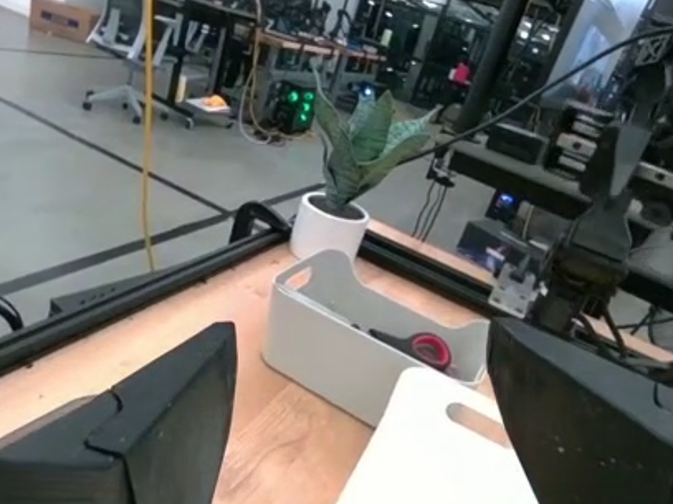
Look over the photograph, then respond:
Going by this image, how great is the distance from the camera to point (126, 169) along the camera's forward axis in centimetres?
314.3

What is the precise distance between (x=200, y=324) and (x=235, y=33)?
4461 millimetres

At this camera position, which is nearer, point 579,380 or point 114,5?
point 579,380

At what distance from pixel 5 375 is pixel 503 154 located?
3.280 ft

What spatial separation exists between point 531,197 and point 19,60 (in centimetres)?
512.4

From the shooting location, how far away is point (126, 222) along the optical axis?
2.557 metres

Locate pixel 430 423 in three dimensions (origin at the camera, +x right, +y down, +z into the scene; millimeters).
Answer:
(73, 134, 422)

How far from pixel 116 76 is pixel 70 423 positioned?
552.9cm

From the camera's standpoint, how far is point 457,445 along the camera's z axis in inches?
16.56

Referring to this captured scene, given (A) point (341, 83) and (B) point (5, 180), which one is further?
(A) point (341, 83)

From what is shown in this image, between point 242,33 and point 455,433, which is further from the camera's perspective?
point 242,33

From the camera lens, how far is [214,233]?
274.0cm

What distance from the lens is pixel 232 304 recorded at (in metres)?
0.570

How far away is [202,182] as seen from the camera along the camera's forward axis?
330.9cm

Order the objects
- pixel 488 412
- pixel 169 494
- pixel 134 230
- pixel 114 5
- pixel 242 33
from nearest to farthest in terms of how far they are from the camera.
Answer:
pixel 169 494
pixel 488 412
pixel 134 230
pixel 114 5
pixel 242 33

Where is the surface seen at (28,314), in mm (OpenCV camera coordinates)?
(-1036, 212, 1745)

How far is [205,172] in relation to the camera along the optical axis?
348.3cm

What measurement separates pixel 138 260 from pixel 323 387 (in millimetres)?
1992

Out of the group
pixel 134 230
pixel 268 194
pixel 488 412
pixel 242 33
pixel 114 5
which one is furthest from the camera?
pixel 242 33

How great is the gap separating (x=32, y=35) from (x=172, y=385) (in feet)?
21.048

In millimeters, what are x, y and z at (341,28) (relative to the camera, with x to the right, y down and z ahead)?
(41, -2056, 4898)

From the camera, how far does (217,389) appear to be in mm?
90

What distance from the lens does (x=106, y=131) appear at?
143.79 inches
